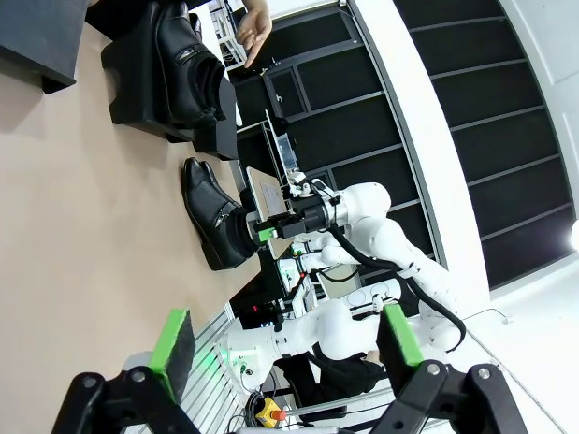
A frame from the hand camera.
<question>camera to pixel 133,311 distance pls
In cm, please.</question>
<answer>42.9cm</answer>
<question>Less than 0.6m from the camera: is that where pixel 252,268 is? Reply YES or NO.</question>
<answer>NO</answer>
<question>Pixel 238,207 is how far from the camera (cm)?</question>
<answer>78.9cm</answer>
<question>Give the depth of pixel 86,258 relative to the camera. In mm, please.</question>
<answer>367mm</answer>
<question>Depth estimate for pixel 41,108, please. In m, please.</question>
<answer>0.334m</answer>
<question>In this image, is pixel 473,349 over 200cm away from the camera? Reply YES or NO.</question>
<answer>YES</answer>
